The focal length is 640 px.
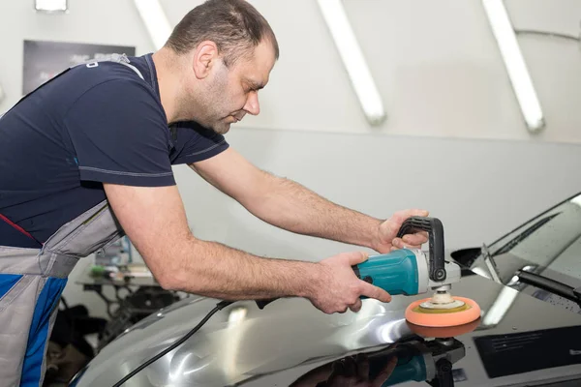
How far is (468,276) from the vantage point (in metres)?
1.98

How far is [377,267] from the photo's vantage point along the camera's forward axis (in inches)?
63.9

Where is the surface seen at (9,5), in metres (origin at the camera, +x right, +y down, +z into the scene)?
(-1.77, -1.19, 4.04)

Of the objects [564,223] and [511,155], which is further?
[511,155]

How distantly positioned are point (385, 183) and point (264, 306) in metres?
2.75

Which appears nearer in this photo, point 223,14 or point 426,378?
point 426,378

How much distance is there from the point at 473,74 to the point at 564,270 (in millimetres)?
2876

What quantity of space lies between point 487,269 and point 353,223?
0.45 metres

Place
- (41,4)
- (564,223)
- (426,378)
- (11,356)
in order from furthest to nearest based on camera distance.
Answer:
(41,4) > (564,223) > (11,356) > (426,378)

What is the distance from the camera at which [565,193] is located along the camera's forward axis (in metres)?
4.62

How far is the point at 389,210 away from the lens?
4.48 metres

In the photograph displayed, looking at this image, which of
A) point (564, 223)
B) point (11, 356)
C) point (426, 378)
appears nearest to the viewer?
point (426, 378)

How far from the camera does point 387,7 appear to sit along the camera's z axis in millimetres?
4309

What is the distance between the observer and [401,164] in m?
4.47

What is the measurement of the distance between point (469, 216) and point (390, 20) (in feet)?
4.86

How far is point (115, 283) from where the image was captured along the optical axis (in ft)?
11.9

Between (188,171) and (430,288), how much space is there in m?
2.86

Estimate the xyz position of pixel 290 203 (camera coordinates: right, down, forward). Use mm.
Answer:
(-2, 35, 2223)

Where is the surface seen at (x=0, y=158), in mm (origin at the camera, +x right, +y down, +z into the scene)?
(-704, -86, 1555)

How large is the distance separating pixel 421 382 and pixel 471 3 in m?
3.66

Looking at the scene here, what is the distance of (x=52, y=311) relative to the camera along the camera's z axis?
5.87ft

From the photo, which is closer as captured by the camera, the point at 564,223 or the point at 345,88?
the point at 564,223

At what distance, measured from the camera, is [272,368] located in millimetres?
1475
